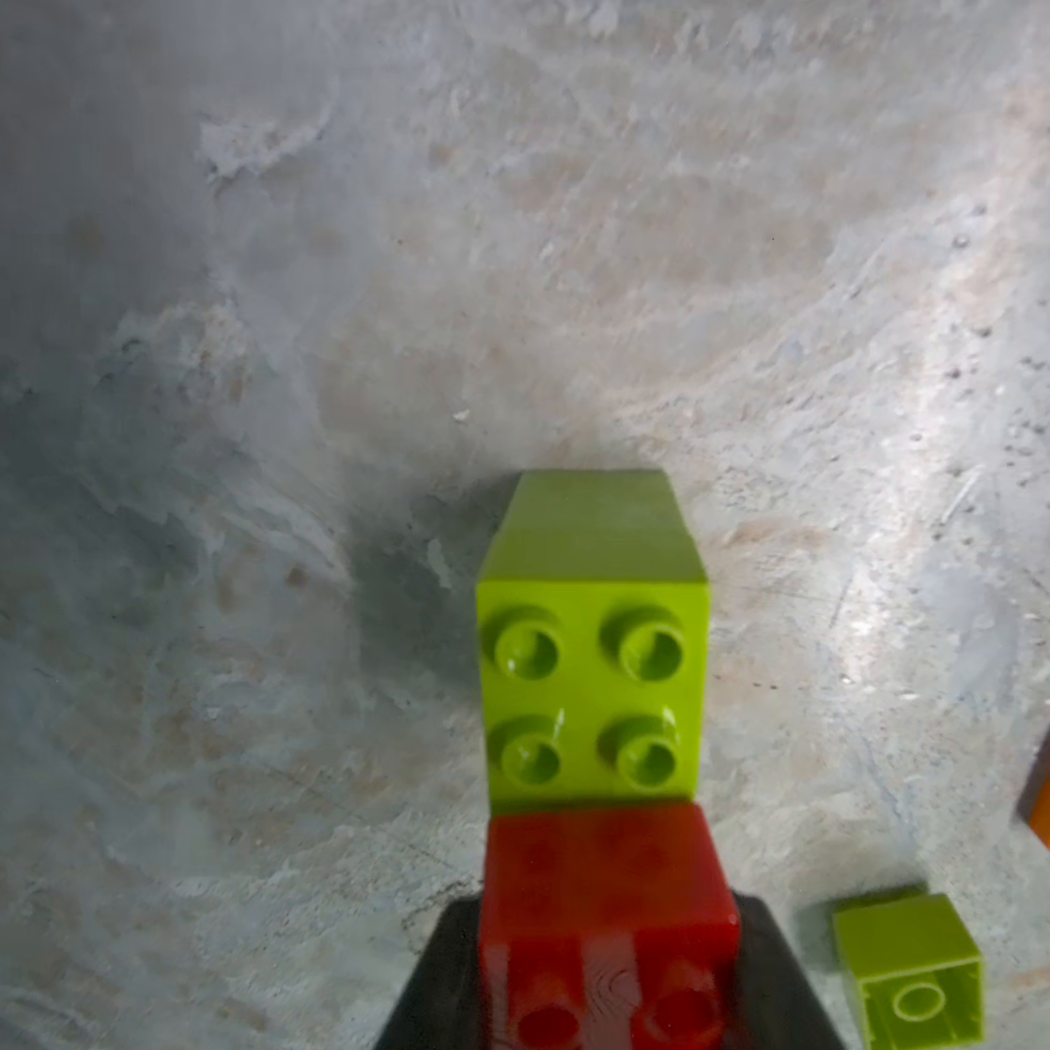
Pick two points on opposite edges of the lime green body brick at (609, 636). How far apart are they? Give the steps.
Real span ≈ 3.0 cm
Edges: (479, 644), (707, 631)
Apparent span = sqrt((707 - 479)^2 + (644 - 631)^2) = 228 px
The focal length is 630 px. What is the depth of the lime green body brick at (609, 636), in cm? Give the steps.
Distance from the camera = focal length * real span / apparent span = 630 * 3.0 / 228 = 8.3 cm
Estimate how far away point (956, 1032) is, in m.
0.172
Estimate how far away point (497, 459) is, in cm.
13.3
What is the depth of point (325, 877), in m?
0.177
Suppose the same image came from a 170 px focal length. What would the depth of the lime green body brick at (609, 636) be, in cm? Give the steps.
Distance from the camera = focal length * real span / apparent span = 170 * 3.0 / 228 = 2.2 cm
